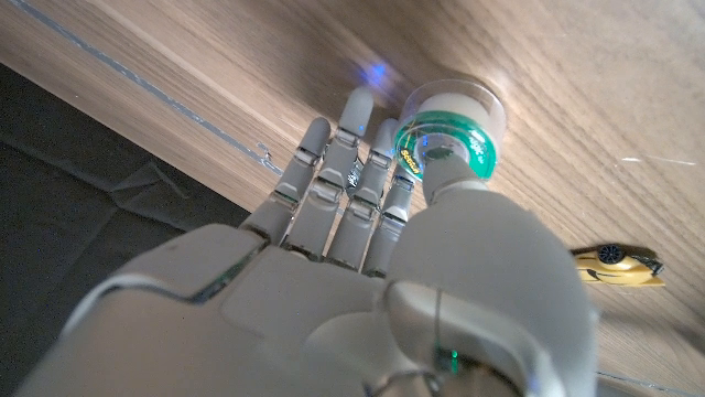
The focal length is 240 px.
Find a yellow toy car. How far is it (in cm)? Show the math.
Location: (617, 265)
Edges: (617, 243), (617, 285)
Size in pixels = 285 − 243 = 42 px
Physical size ≈ 2.8 cm
Distance from the camera = focal length × physical size / size in pixels = 240 × 2.8 / 42 = 16.0 cm
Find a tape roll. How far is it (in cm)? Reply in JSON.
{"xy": [454, 130], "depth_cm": 10.7}
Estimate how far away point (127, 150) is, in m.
0.481
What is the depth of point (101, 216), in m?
0.442
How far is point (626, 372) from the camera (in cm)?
36.3
